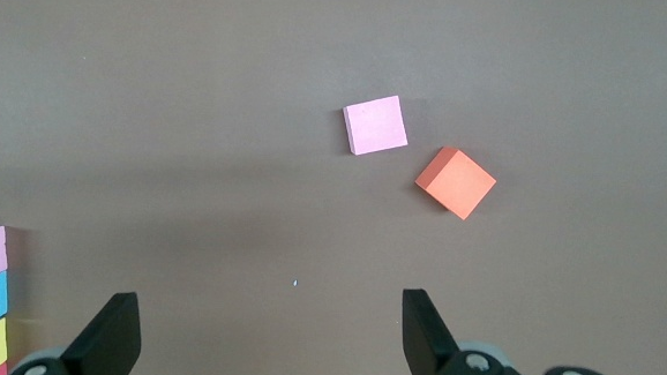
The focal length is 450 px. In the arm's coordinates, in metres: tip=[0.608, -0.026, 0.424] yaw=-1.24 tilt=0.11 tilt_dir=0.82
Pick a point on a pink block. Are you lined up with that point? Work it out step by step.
Pink block: pixel (375, 128)
Going straight down, the gripper lands at: (306, 173)
Offset right in the picture ≈ 0.086 m
Offset up in the picture ≈ 0.058 m
Picture right, in the arm's axes = (cos(yaw), sin(yaw)) = (cos(-1.24), sin(-1.24)) = (0.325, -0.946)
Picture up, in the arm's axes = (-sin(yaw), cos(yaw)) = (0.946, 0.325)
Move = offset right × picture right + offset up × picture up = 0.086 × (0.325, -0.946) + 0.058 × (0.946, 0.325) = (0.083, -0.063) m
Goal = tip + move = (0.608, -0.026) + (0.083, -0.063) = (0.691, -0.089) m
Length of the move = √(0.083² + (-0.063)²) = 0.104 m
Lined up (within 0.02 m)? 0.104 ≥ 0.02, so no
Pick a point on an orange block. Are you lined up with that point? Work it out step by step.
Orange block: pixel (452, 179)
Going straight down, the gripper lands at: (306, 173)
Offset right in the picture ≈ 0.176 m
Offset up in the picture ≈ -0.003 m
Picture right, in the arm's axes = (cos(yaw), sin(yaw)) = (cos(-1.24), sin(-1.24)) = (0.325, -0.946)
Picture up, in the arm's axes = (-sin(yaw), cos(yaw)) = (0.946, 0.325)
Move = offset right × picture right + offset up × picture up = 0.176 × (0.325, -0.946) + (-0.003) × (0.946, 0.325) = (0.054, -0.167) m
Goal = tip + move = (0.608, -0.026) + (0.054, -0.167) = (0.662, -0.193) m
Length of the move = √(0.054² + (-0.167)²) = 0.176 m
Lined up (within 0.02 m)? 0.176 ≥ 0.02, so no
